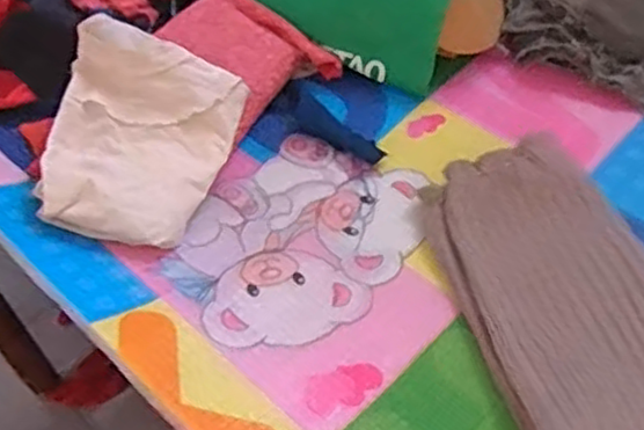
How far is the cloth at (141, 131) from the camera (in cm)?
74.1
